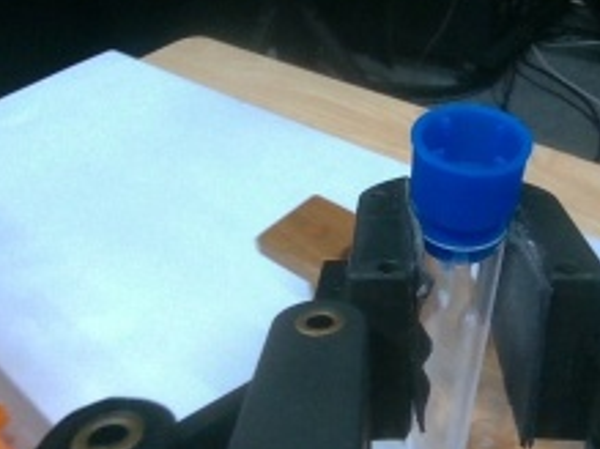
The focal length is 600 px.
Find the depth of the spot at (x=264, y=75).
Roughly 1.9 feet.
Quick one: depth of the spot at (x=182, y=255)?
Roughly 1.2 feet.
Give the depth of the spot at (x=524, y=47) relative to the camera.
Roughly 5.7 feet.
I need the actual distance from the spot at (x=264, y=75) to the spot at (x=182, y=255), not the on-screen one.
Roughly 0.9 feet.
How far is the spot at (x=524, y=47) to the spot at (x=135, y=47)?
Roughly 3.7 feet.
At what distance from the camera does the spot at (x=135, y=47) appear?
Roughly 4.5 feet.
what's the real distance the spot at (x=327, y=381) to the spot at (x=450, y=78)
Roughly 5.7 feet.
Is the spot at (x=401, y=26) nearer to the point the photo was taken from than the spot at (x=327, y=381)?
Nope.
